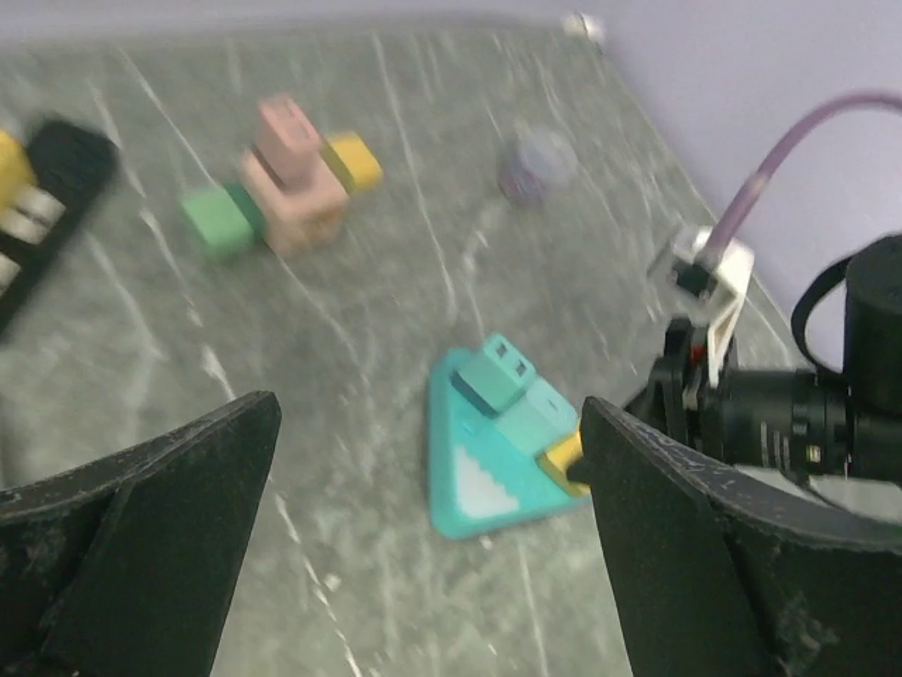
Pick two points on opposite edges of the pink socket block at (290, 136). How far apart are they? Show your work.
Physical size ≈ 3.9 cm
Opposite edges: (263, 156), (310, 123)
Apparent size = √((310 - 263)² + (156 - 123)²) = 57 px
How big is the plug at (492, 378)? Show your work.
Physical size ≈ 4.9 cm
Opposite edges: (470, 401), (519, 353)
Apparent size = √((519 - 470)² + (401 - 353)²) = 69 px
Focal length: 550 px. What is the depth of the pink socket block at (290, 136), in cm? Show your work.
Distance from the camera = focal length × physical size / apparent size = 550 × 3.9 / 57 = 37.6 cm
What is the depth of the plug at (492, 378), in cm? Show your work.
Distance from the camera = focal length × physical size / apparent size = 550 × 4.9 / 69 = 39.1 cm
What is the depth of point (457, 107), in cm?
57.7
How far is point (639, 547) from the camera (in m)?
0.108
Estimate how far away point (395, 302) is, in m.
0.451
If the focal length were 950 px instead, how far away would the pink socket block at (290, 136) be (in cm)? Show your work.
Distance from the camera = focal length × physical size / apparent size = 950 × 3.9 / 57 = 65.0 cm
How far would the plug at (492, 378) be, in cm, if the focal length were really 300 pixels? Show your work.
Distance from the camera = focal length × physical size / apparent size = 300 × 4.9 / 69 = 21.3 cm
